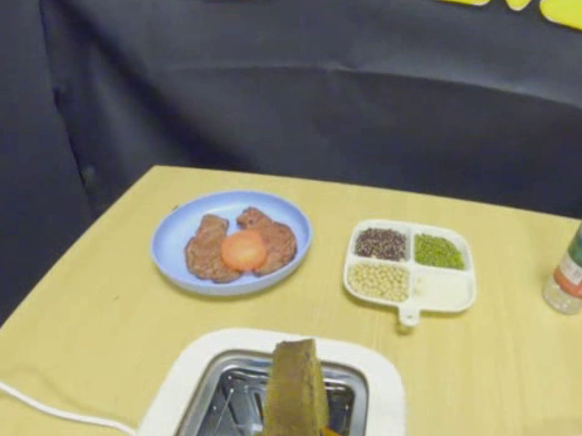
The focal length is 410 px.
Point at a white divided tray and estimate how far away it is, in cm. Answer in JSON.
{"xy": [440, 294], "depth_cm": 45.1}
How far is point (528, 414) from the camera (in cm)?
32.9
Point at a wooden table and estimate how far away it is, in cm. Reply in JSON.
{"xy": [63, 347], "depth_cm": 37.5}
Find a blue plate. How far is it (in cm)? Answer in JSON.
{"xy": [174, 233], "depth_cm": 52.1}
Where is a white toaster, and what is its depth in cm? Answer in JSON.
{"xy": [377, 385], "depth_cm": 18.5}
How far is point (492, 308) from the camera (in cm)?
45.6
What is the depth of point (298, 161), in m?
0.767
